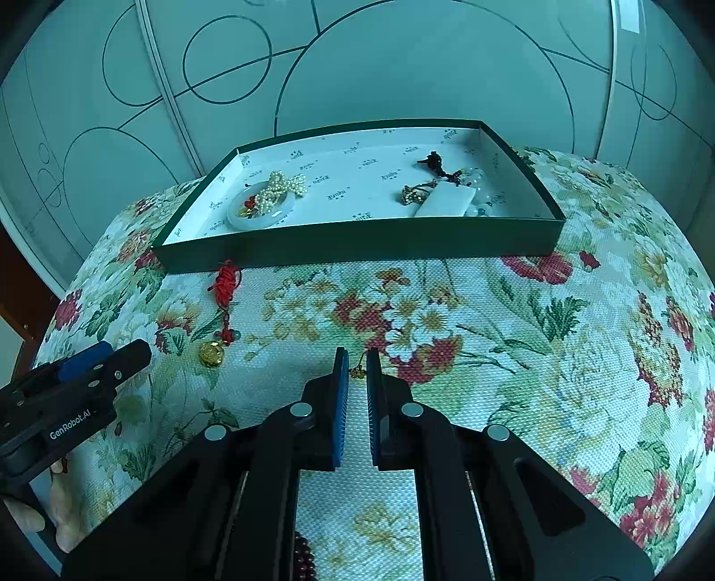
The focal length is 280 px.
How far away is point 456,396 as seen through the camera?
0.12 meters

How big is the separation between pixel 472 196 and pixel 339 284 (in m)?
0.13

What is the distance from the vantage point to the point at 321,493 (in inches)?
4.01

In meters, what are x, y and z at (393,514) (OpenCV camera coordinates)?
(0.016, 0.101, 0.092)

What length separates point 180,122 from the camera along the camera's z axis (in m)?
0.33

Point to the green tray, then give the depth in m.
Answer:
[357, 243], 0.179 m

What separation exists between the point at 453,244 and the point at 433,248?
1.4 centimetres

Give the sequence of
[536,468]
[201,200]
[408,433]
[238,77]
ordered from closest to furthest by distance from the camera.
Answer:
[536,468]
[408,433]
[201,200]
[238,77]

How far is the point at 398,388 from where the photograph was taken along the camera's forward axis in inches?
3.64

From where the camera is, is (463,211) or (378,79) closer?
(463,211)

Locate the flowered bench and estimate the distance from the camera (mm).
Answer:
[513, 322], 145 mm

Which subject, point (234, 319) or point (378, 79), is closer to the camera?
point (234, 319)

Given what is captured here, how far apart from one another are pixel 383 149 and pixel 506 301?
9.72 inches

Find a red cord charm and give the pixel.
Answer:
(223, 287)

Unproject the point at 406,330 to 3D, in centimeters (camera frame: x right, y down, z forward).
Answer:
(2.8, 2.4, 15.4)

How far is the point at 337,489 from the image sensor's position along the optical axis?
0.338 ft

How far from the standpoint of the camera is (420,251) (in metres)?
0.18

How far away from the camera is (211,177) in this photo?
0.908 ft

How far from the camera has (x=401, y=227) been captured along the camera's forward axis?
164 mm

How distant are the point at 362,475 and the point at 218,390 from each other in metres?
0.10
